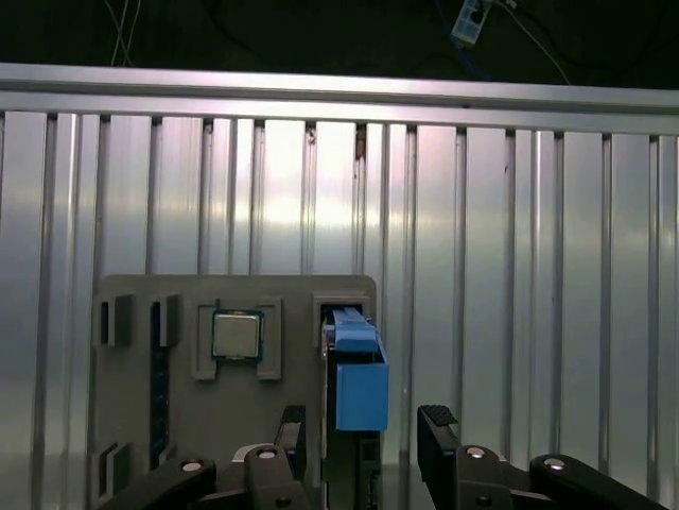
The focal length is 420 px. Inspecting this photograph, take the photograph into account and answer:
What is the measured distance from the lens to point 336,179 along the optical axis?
33.1 cm

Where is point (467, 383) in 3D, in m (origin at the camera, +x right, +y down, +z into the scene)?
(0.102, 0.097, 0.329)

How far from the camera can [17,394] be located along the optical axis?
1.037 feet

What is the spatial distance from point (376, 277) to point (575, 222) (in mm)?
168

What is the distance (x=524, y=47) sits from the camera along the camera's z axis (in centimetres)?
118.9

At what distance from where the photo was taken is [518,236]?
33.5 cm

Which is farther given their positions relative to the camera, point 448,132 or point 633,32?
point 633,32

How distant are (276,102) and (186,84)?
0.233ft

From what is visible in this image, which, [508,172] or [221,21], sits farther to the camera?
[221,21]

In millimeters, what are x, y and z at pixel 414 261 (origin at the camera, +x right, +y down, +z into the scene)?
(61, 2, 332)

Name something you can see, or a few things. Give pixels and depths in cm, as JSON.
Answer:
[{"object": "small square processor chip", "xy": [236, 336], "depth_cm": 30.3}]

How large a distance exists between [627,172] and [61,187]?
1.481 feet

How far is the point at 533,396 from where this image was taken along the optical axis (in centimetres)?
33.1

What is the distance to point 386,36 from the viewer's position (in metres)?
1.16

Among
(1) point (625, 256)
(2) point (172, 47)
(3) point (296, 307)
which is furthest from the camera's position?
(2) point (172, 47)

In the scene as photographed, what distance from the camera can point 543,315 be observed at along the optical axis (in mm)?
334

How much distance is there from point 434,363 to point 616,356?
14.9 cm

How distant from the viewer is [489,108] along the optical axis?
34.3cm
